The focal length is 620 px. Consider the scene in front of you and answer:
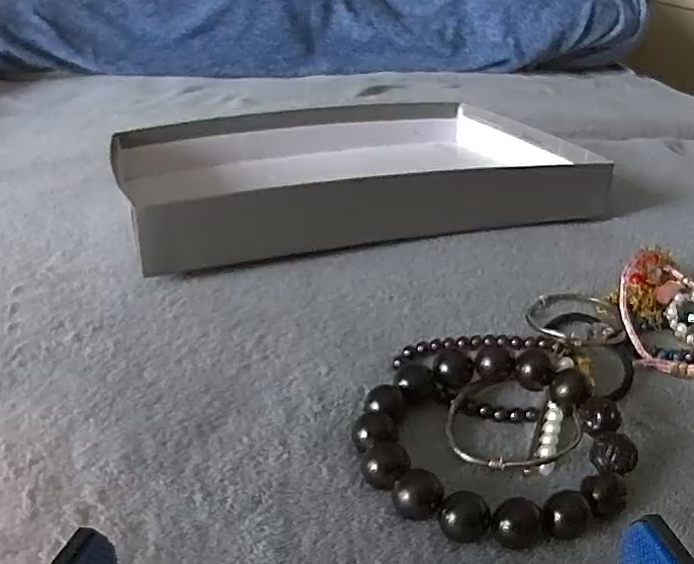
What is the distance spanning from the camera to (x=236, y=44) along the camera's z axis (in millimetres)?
970

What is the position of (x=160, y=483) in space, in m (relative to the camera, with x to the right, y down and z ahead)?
(-0.057, 0.060, 0.176)

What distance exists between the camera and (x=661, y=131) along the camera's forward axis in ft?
2.229

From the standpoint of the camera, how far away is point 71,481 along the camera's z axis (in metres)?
0.175

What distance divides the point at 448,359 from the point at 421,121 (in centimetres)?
34.1

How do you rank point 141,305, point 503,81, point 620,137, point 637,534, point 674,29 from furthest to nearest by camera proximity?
1. point 674,29
2. point 503,81
3. point 620,137
4. point 141,305
5. point 637,534

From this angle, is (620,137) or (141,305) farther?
(620,137)

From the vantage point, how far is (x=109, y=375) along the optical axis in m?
0.225

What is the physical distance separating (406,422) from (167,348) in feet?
0.334

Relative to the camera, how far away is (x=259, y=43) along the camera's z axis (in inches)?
38.45

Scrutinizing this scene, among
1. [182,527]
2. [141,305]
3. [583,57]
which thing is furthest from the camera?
[583,57]

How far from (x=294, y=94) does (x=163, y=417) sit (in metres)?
0.577

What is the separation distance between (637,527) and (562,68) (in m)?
1.135

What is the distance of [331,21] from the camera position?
3.290 ft

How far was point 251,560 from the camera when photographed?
15.1 centimetres

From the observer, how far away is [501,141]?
481mm

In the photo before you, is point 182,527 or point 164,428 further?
point 164,428

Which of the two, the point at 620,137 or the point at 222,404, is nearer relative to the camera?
the point at 222,404

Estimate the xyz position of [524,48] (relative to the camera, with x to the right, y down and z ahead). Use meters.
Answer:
(0.305, -0.417, 1.014)

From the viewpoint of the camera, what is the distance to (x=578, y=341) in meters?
0.240

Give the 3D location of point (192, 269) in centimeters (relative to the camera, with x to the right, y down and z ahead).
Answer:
(-7.6, -0.7, 30.3)

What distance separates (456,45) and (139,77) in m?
0.535
